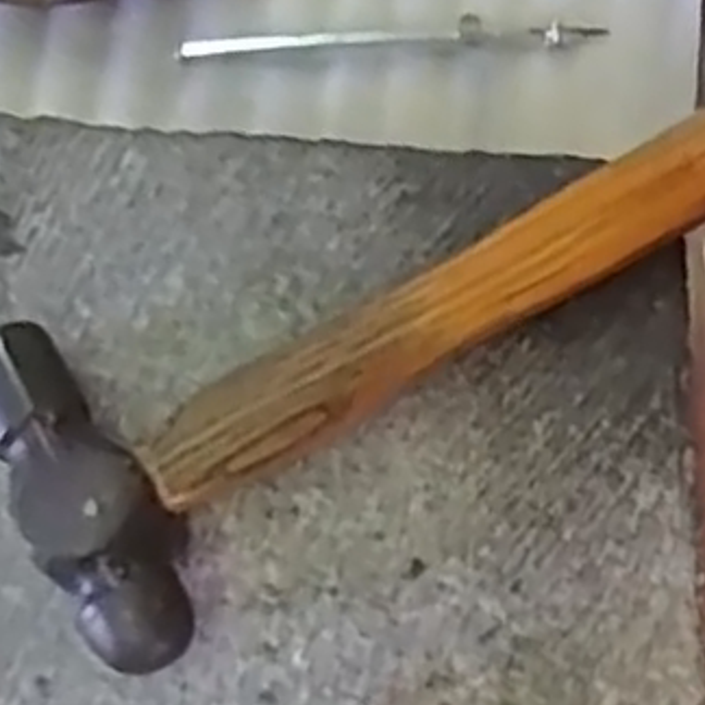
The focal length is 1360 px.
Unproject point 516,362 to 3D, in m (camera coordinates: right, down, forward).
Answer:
(0.032, 0.002, 0.261)

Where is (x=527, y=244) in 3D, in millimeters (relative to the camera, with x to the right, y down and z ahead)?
(33, -20, 253)

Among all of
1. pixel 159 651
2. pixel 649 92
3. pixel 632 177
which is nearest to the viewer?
pixel 159 651

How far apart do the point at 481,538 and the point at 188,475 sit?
0.055m

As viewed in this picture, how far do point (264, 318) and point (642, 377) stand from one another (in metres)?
0.074

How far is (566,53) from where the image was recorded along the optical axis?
34.5 cm

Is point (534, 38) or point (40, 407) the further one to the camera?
point (534, 38)

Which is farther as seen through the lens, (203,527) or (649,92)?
(649,92)

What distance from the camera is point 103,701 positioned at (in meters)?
0.242

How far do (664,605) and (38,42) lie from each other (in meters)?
0.214

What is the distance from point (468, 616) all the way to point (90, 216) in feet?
0.351

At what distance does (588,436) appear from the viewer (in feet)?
0.840

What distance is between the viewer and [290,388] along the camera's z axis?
0.242 meters

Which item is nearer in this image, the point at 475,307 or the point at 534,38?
the point at 475,307

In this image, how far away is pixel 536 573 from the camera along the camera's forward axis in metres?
0.248

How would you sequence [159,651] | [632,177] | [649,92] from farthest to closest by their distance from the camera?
1. [649,92]
2. [632,177]
3. [159,651]

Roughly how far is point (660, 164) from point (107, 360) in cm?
11.2

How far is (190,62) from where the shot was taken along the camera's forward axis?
34.4 cm

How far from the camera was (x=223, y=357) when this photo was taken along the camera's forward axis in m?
0.262

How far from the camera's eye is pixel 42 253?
269 millimetres

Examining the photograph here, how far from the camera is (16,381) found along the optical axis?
24.1 cm

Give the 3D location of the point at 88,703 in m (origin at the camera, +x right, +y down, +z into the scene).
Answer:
(-0.045, 0.060, 0.242)

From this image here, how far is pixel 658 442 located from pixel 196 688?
0.095 metres
